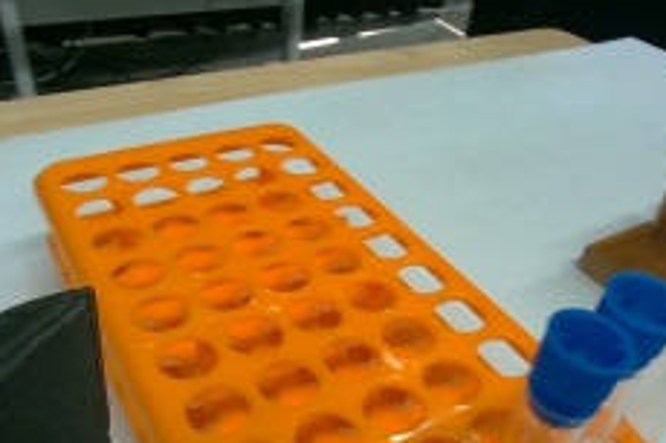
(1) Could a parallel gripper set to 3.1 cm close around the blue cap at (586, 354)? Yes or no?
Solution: yes
